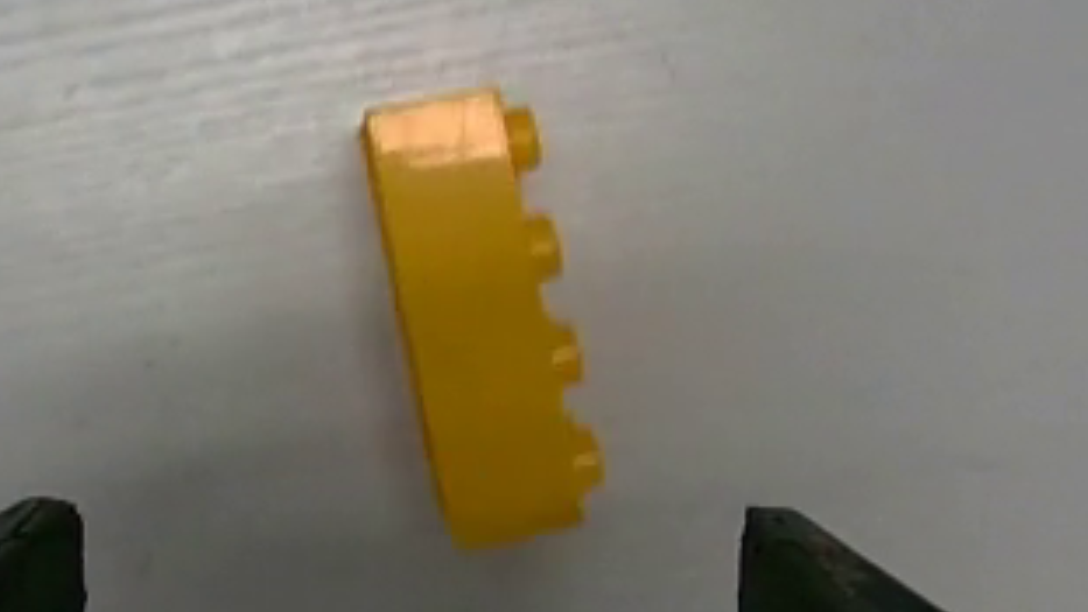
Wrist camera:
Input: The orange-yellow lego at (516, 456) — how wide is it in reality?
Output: 0.8 in
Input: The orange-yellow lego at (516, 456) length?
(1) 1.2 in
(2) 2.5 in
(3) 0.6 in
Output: (2)
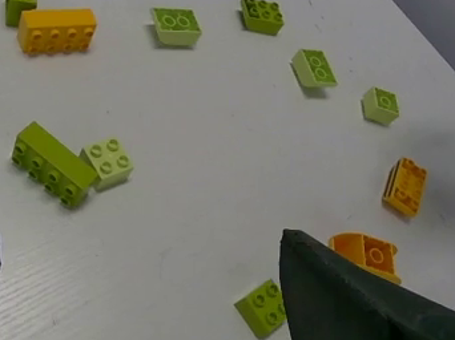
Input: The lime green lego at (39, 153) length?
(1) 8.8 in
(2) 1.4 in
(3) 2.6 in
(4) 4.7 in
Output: (3)
